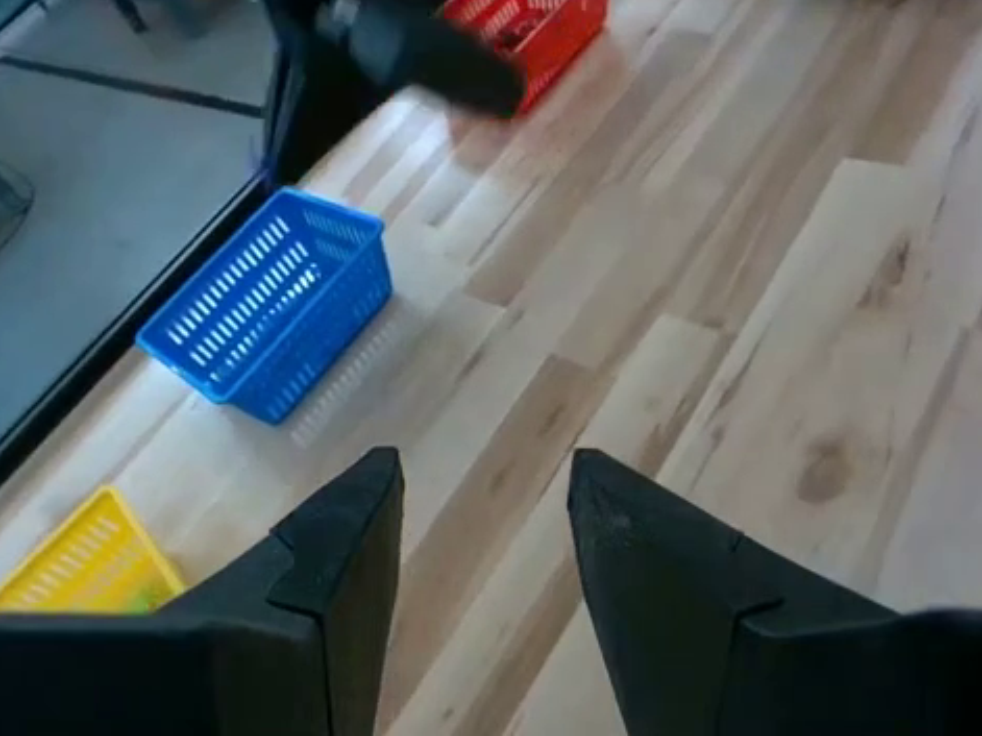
Query: If each half of the frame held a separate inventory, which half's inventory, right or left, would contain the yellow basket at [96, 570]?
(A) right (B) left
Result: B
Query: Would shoving the blue basket at [276, 305] rightward bring it closer to the middle of the picture?
(A) no (B) yes
Result: B
